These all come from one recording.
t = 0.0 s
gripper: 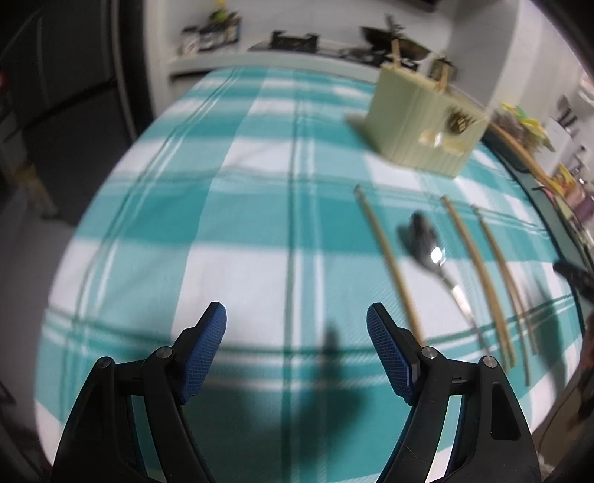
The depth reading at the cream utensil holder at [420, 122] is 22 centimeters.
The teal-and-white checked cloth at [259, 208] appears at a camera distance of 21 centimeters.
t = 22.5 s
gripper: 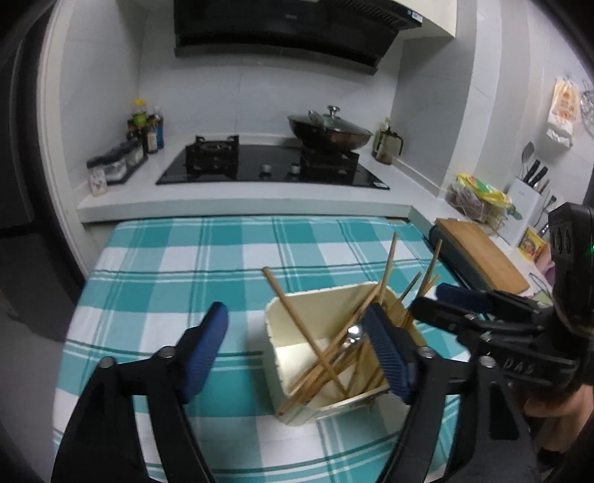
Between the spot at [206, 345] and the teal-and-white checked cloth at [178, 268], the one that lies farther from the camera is the teal-and-white checked cloth at [178, 268].
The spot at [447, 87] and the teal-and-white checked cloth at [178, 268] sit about 111 centimeters from each other.
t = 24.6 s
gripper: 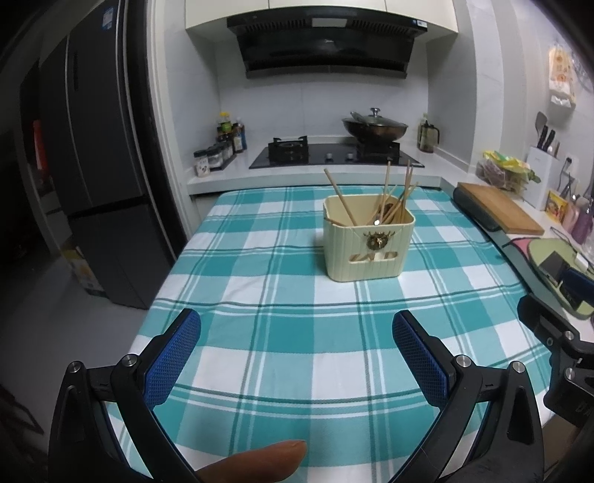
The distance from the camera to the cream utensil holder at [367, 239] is 38 centimeters.
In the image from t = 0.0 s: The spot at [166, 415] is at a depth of 4 centimeters.
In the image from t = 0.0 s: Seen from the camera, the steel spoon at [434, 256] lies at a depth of 18 centimeters.
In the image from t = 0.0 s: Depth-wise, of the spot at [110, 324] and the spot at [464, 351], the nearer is the spot at [110, 324].
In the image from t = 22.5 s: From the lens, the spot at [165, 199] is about 50 centimeters away.
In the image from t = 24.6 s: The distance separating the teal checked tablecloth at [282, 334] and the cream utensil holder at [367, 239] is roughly 21 centimeters.
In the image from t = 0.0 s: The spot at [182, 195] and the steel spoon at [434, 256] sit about 25 centimeters from each other.
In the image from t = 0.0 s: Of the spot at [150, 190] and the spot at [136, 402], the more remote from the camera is the spot at [150, 190].
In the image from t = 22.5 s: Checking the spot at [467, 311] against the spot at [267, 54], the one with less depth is the spot at [467, 311].
